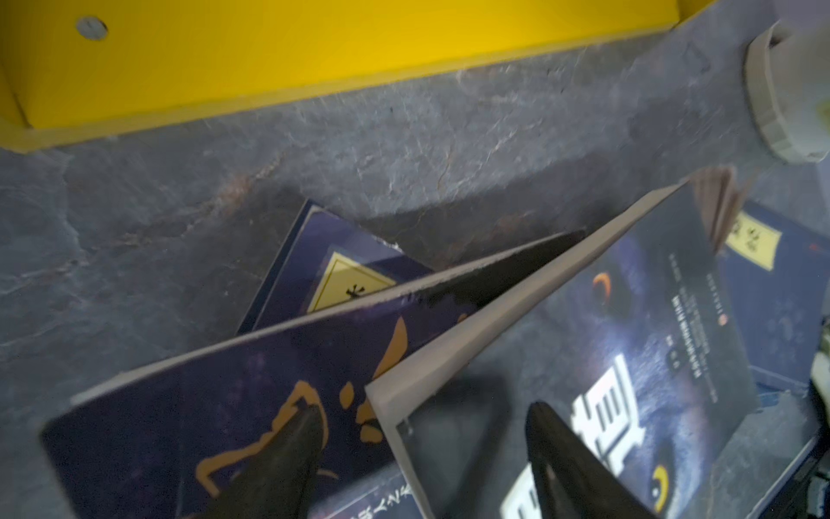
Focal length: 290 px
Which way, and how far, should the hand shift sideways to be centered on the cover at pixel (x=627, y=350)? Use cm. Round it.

Probably 10 centimetres to the right.

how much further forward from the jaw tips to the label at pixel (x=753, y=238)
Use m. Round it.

It's 0.15 metres.

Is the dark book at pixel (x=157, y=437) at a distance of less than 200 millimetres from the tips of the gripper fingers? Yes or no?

Yes.

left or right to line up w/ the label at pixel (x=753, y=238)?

Hmm, right.

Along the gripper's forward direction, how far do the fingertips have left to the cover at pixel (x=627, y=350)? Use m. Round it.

0.04 metres more.

